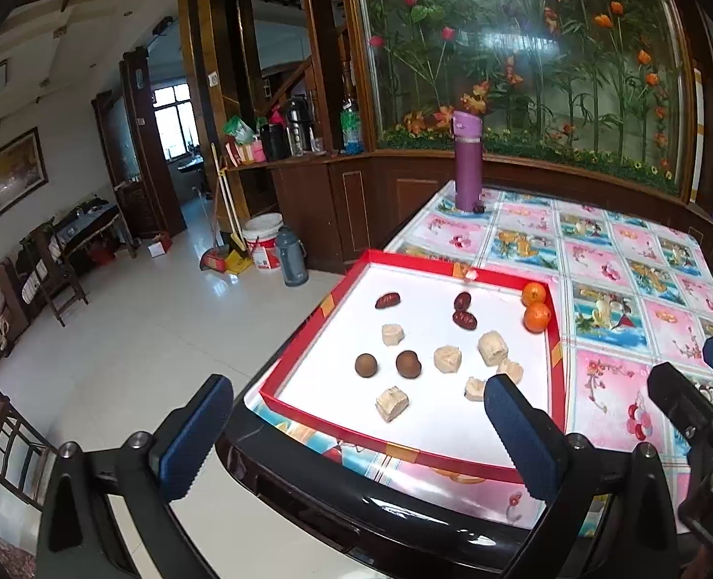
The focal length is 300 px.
Question: Need the closer of the point at (547, 332) and the point at (336, 265) to the camera.
Answer: the point at (547, 332)

Question: camera distance: the point at (570, 419) less than the point at (198, 524)?
Answer: yes

Question: how much farther is the point at (162, 193) compared to the point at (332, 462)
Answer: 2.55 m

Question: Compute the norm of the vector from the point at (547, 332) to the point at (162, 193).
Answer: 3.68 m

Question: does the point at (104, 290) exceed 4 m in distance from the camera
Answer: no

Question: Could you work out the distance between the point at (336, 265) and the point at (570, 419)?
Answer: 1.65 m

